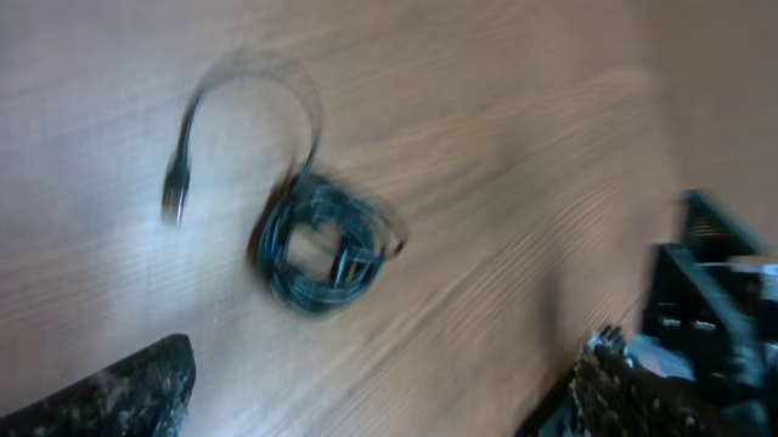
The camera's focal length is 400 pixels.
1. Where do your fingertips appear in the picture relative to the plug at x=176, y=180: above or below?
Below.
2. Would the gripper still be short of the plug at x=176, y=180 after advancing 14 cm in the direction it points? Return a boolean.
True
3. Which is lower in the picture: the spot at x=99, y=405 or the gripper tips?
The spot at x=99, y=405.
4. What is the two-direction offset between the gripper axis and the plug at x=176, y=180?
Left by 15.1 cm, then down by 2.6 cm.
